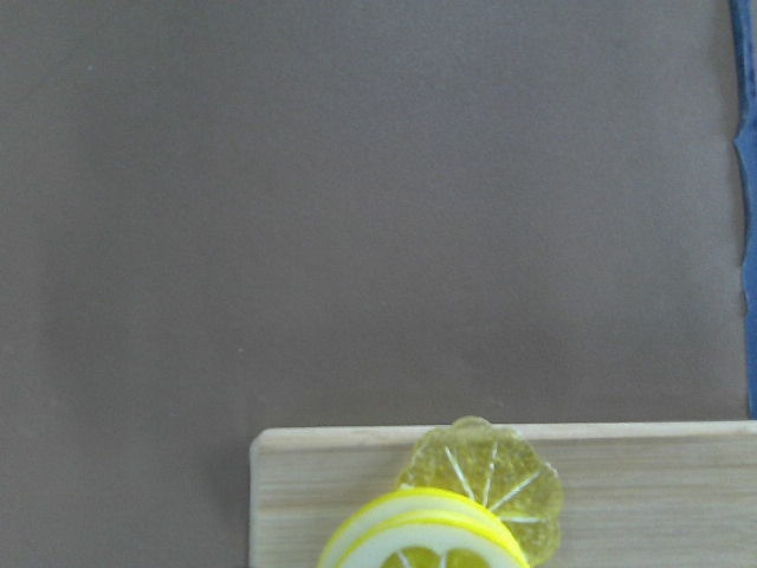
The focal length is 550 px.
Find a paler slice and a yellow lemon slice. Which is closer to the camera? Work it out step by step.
Paler slice: pixel (485, 473), depth ≈ 15.5 cm
Yellow lemon slice: pixel (420, 540), depth ≈ 13.0 cm
Depths: 13.0 < 15.5
Closer: yellow lemon slice
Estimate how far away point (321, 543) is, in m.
0.158
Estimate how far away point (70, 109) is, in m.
0.182
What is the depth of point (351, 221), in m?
0.181
